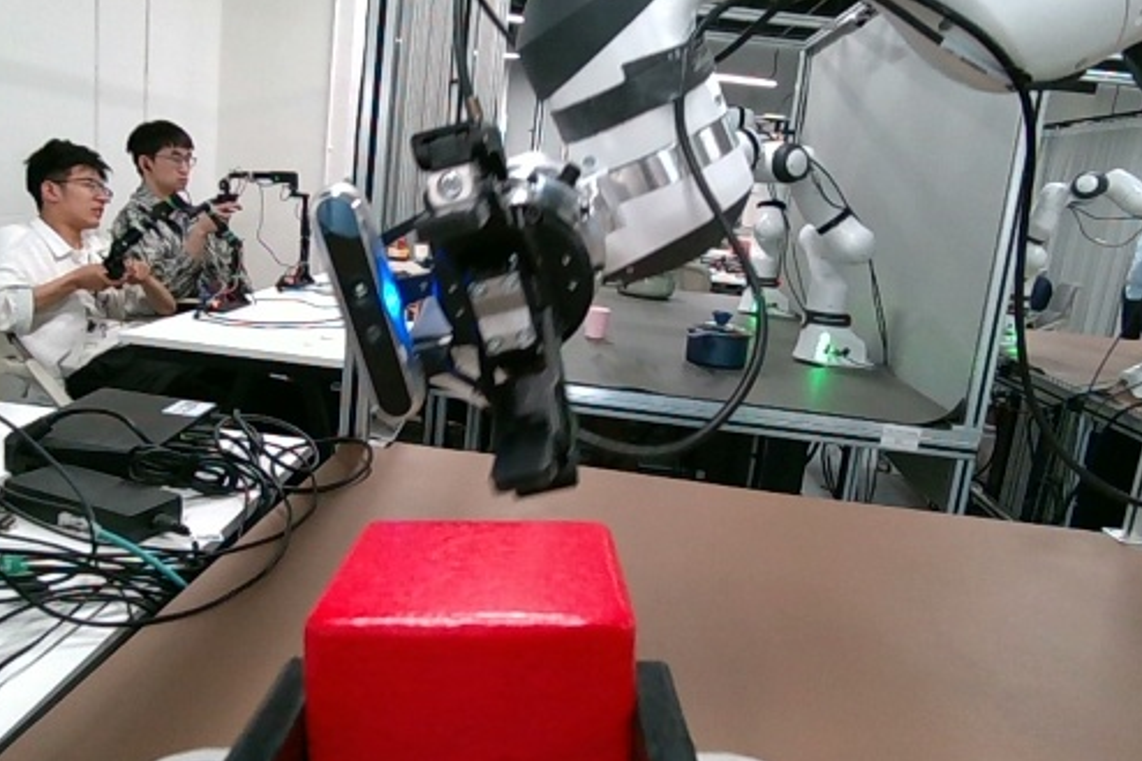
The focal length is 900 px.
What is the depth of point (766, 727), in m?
0.735
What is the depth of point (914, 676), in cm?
84.5
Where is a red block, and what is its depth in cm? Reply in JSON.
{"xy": [470, 688], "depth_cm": 13.6}
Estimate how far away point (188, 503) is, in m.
1.080
